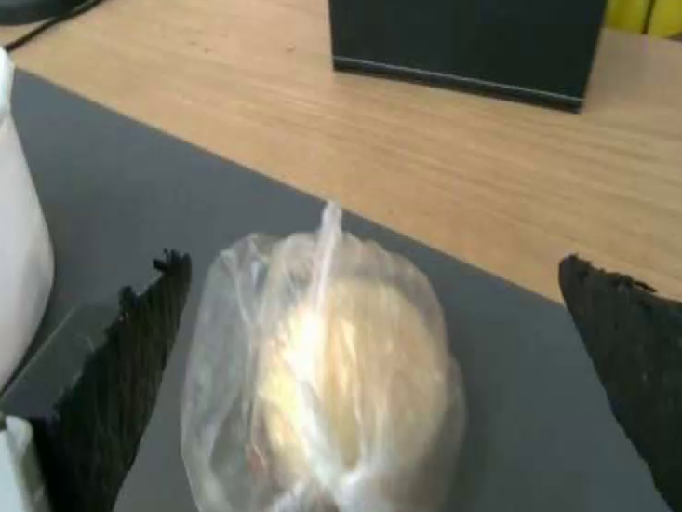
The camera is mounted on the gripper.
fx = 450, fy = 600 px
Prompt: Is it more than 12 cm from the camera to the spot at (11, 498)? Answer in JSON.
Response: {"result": false}

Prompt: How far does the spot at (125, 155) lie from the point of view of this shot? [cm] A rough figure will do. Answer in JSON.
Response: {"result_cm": 35}

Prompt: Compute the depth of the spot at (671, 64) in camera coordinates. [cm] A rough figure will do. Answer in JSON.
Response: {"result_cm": 36}

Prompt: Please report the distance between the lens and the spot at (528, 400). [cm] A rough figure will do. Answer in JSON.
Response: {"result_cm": 21}

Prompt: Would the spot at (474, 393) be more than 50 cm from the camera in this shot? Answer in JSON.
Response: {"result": false}

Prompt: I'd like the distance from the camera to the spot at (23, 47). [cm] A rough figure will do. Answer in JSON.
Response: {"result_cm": 49}

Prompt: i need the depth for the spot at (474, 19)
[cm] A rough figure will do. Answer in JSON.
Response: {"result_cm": 34}

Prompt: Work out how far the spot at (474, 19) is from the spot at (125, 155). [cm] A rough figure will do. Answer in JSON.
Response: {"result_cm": 28}

